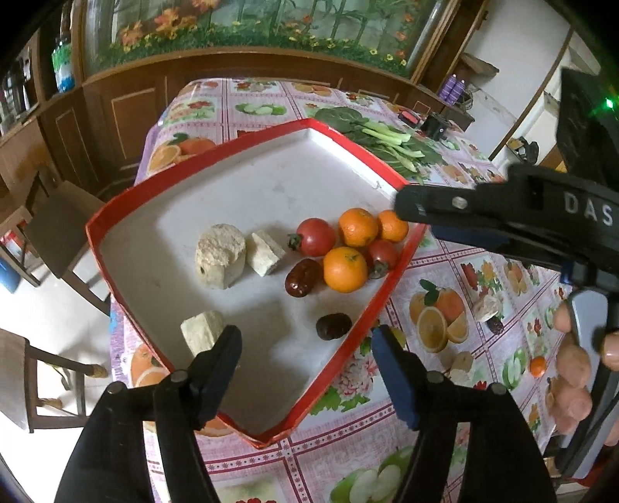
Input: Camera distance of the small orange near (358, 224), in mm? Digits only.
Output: 194
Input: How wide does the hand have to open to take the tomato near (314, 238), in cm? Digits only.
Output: 3.1
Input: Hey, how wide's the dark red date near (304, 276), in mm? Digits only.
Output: 20
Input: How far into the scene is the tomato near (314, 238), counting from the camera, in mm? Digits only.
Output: 179
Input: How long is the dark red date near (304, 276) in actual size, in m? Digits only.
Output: 0.031
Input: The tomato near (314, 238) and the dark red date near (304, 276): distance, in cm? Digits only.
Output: 3.2
